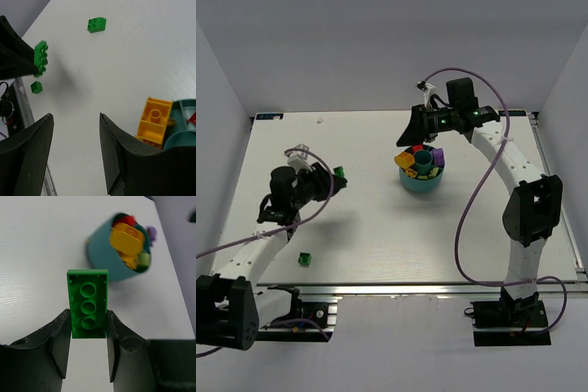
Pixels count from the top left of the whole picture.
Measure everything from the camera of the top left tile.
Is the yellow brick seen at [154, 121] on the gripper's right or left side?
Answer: Right
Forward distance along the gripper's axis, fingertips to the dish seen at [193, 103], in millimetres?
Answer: 68 mm
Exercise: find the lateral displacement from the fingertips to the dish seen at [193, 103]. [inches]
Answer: Right by 6.8 in
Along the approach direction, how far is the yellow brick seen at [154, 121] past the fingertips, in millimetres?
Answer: 31 mm
